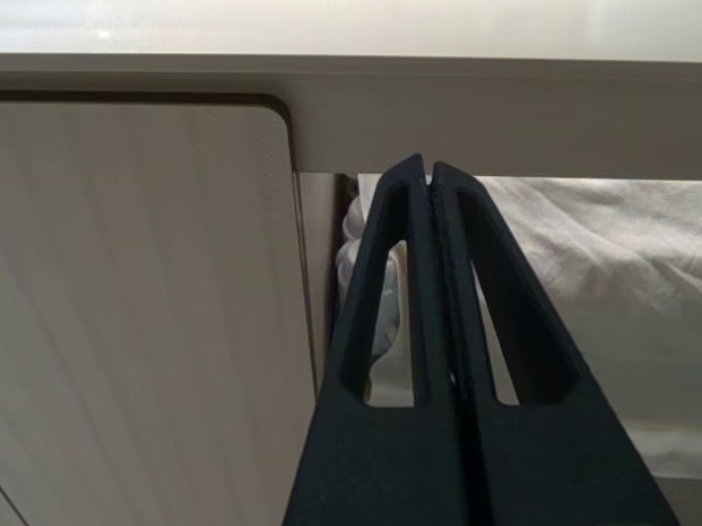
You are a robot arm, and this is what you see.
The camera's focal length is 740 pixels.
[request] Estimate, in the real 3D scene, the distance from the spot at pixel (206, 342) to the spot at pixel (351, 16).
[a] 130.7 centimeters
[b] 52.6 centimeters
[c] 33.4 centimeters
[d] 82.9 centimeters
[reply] c
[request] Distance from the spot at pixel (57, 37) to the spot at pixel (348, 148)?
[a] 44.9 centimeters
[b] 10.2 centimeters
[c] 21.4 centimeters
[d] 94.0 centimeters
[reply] c
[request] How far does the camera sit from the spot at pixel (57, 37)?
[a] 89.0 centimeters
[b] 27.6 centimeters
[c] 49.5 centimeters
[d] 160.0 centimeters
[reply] c
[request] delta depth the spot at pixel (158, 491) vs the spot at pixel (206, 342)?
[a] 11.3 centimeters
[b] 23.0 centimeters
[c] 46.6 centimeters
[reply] b
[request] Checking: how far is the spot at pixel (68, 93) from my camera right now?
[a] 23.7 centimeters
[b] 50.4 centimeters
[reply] b
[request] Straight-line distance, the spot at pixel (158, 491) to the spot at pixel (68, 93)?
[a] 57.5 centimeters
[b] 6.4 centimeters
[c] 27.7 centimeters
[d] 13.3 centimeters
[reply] a
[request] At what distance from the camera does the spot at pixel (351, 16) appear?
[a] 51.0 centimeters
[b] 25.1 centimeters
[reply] a
